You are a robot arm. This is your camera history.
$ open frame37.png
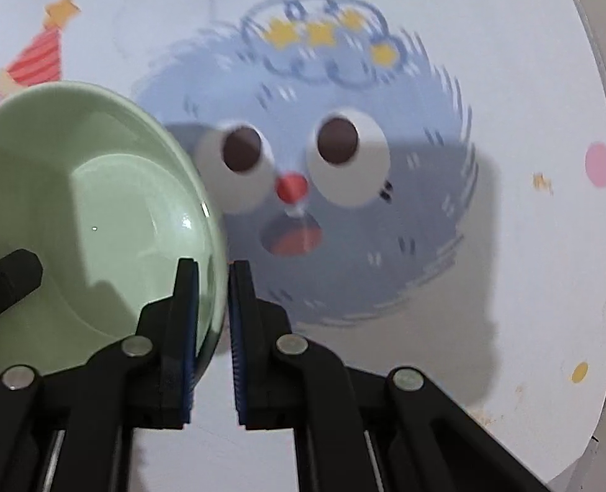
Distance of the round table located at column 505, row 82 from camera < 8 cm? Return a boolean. false
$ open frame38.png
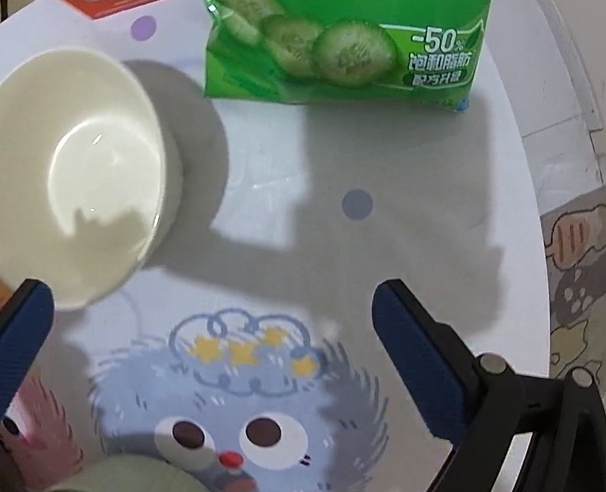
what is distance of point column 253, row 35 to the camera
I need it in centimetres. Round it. 13
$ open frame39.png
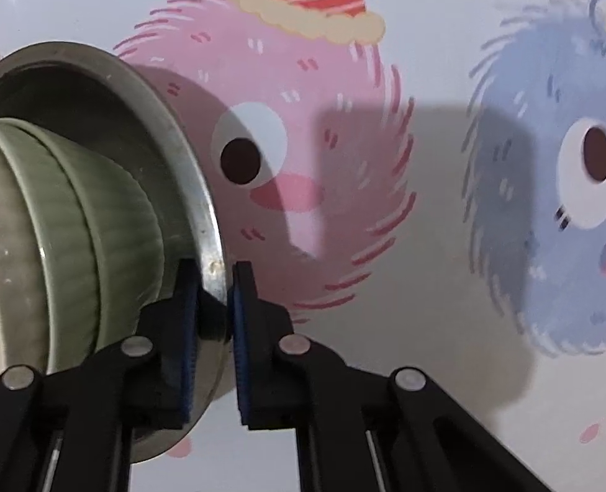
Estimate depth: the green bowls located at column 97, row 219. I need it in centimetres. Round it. 11
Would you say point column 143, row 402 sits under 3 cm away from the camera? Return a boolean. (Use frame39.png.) false
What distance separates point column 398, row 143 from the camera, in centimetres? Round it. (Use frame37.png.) 17
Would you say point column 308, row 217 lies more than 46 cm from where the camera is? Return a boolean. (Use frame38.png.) false
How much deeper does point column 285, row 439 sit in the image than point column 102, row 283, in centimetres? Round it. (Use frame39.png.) 7
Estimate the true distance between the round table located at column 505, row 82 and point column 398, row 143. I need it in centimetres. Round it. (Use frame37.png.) 7
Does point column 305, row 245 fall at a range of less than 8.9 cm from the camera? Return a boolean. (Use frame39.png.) false
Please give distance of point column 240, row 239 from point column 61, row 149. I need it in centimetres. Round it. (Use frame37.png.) 9
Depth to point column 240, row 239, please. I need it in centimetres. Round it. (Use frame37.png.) 18
